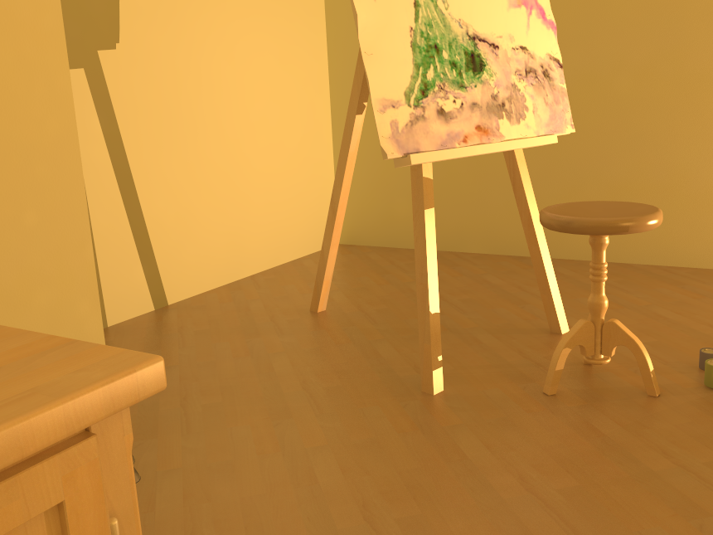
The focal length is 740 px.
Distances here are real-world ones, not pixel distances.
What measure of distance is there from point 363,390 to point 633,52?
2.31 m

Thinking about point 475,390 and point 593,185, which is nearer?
point 475,390

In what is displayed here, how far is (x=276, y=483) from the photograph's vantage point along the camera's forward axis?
1.81m

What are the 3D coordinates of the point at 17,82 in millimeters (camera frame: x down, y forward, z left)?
(-310, 1219, 568)

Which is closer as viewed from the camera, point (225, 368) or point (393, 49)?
point (393, 49)

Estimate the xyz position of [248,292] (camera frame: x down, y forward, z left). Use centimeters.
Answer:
(12, 364, 54)

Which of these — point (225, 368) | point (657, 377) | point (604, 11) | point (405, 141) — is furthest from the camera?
point (604, 11)

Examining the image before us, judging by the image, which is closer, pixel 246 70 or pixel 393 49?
pixel 393 49

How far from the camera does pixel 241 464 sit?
1.91 meters

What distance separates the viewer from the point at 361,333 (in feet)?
9.59

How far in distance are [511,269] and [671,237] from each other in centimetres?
79

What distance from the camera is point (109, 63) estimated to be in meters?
3.08

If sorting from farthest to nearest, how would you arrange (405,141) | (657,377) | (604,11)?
(604,11) → (657,377) → (405,141)

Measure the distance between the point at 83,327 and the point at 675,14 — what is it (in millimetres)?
3170

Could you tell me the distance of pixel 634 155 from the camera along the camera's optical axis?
369cm

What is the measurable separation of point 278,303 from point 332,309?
0.30m

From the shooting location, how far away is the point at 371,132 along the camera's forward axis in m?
4.43

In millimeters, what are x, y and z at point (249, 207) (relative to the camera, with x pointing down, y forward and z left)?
(-321, 3937, 577)

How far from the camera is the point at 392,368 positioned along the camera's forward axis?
253 centimetres

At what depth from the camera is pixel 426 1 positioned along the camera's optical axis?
2300 mm

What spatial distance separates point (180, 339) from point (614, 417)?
5.53 ft

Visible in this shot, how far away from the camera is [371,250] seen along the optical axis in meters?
4.46

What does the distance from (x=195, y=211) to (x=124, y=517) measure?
10.1ft
